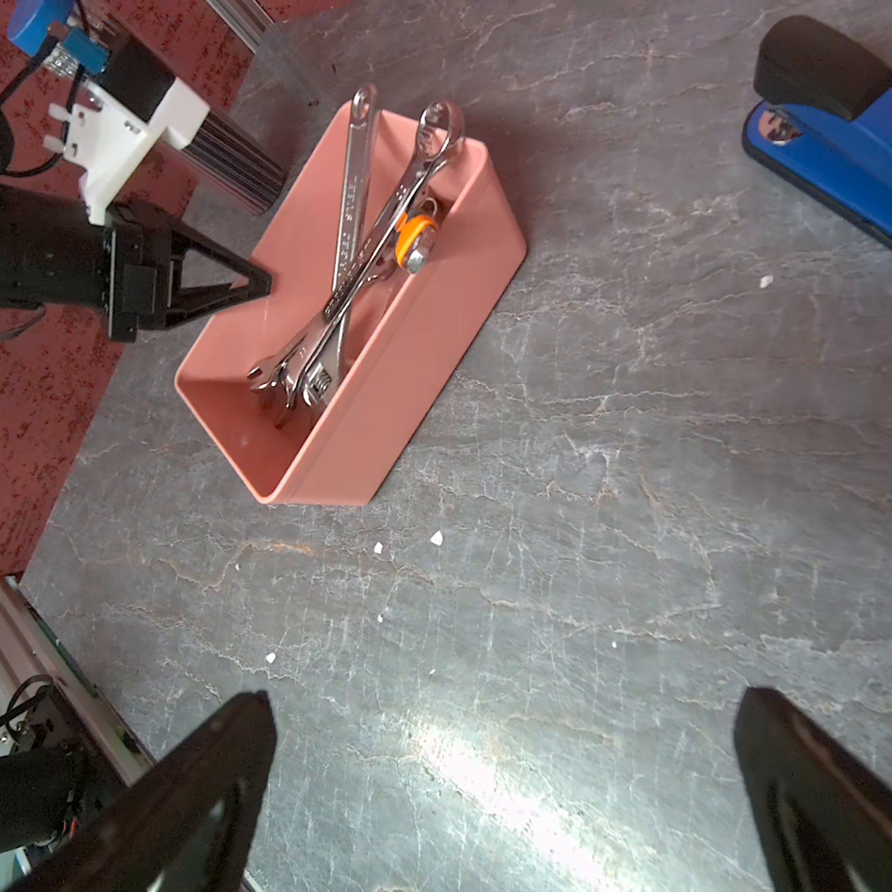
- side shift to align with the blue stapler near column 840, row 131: right: 162 mm
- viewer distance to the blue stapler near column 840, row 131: 238 mm
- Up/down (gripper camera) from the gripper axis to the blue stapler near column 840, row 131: up
